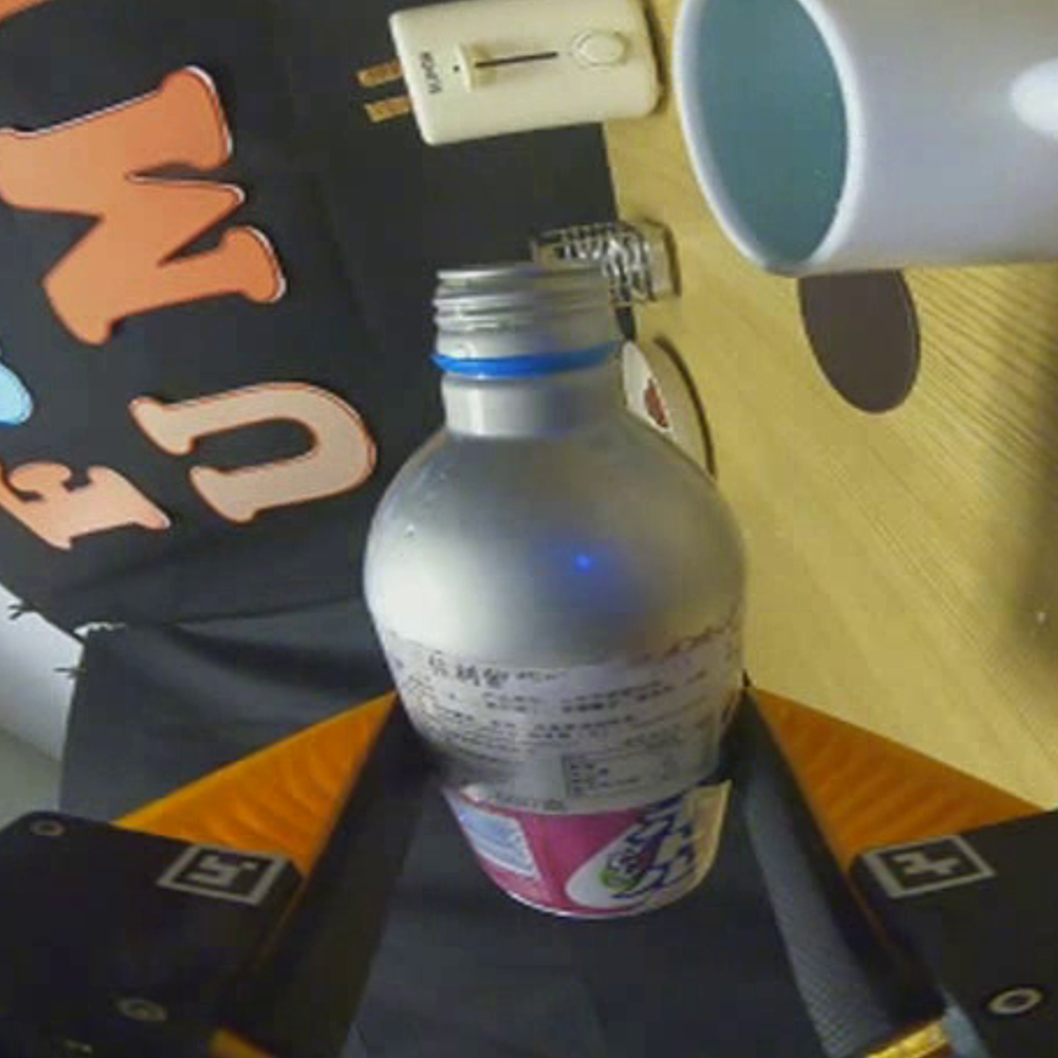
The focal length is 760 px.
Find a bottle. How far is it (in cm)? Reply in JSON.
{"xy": [548, 532], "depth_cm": 10.0}
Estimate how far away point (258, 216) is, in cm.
80.9
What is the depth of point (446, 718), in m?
0.110
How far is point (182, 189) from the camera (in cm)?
75.7
